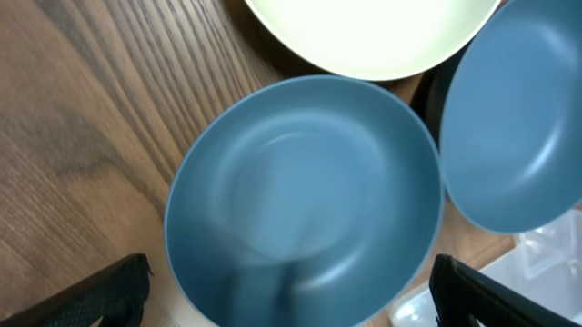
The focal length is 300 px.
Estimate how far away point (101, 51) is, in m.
0.19
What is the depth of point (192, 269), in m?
0.20
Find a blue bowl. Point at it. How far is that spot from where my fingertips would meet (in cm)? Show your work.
Where the fingertips would meet: at (289, 268), depth ≈ 9.5 cm
Blue bowl: at (304, 209), depth ≈ 24.9 cm
Forward = object depth - fingertip depth = 24.9 - 9.5 = 15.4 cm
Right of the fingertips ≈ 1.1 cm
Down from the fingertips ≈ 0.4 cm
Total distance = sqrt(forward^2 + right^2 + down^2) = sqrt(15.4^2 + 1.1^2 + 0.4^2) = 15.4 cm
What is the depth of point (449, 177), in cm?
28.1
